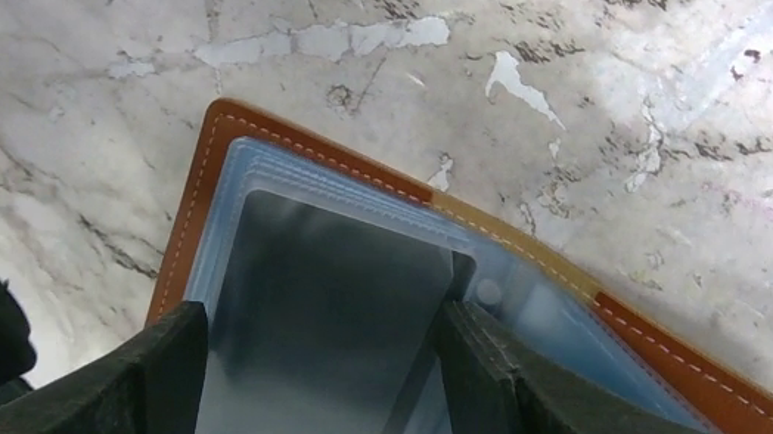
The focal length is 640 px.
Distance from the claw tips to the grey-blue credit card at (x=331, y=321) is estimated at 2 mm.
